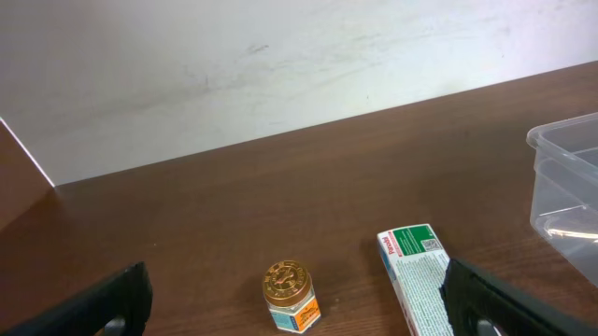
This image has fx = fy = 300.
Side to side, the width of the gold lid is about 3.9 cm.
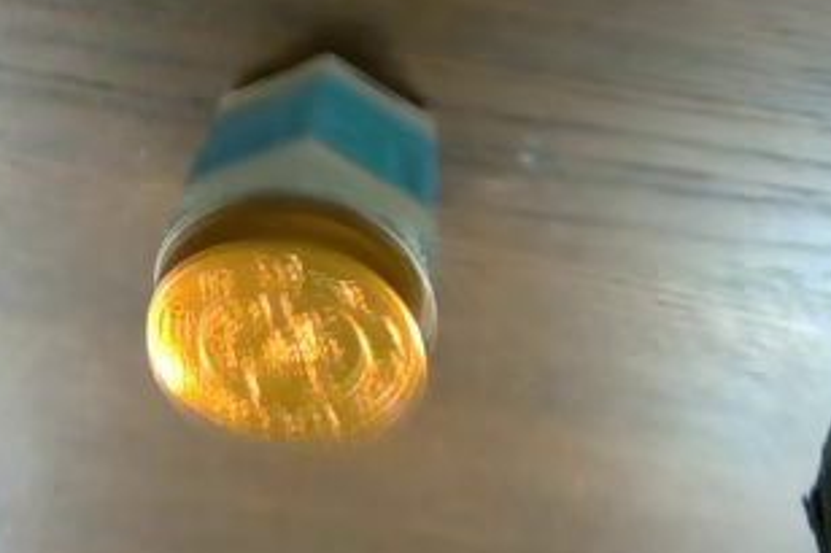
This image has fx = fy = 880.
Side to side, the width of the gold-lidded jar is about 3.6 cm.
